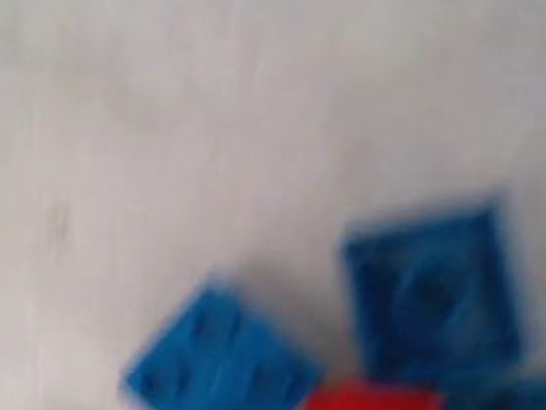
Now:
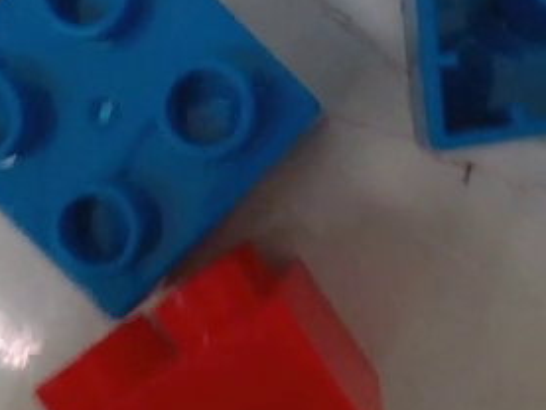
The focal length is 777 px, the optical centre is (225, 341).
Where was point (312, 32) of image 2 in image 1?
[316, 328]
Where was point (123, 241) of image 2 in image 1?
out of view
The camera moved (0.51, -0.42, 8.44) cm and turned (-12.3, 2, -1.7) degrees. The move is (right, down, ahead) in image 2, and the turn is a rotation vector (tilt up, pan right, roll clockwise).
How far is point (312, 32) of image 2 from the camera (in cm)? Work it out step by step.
Match in image 1: (316, 328)
Lens distortion: small
Without the rotation = (316, 328) rotated by (12.3, -2, 1.7) degrees = (293, 161)
Disparity in y = 161 - 32 = 129 px
Pixels from centre = 161 - 341 = -180 px
Depth = (focal length * move down - pixels from centre * move ahead) / disparity = (777 * (-0.42) - (-180) * 8.44) / 129 = (-326.34 - (-1519.2)) / 129 = 1192.86 / 129 = 9.2 cm
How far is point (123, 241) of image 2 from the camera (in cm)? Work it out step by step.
Match in image 1: out of view, so can't triangulate
Estimated depth ~ 8.1 cm
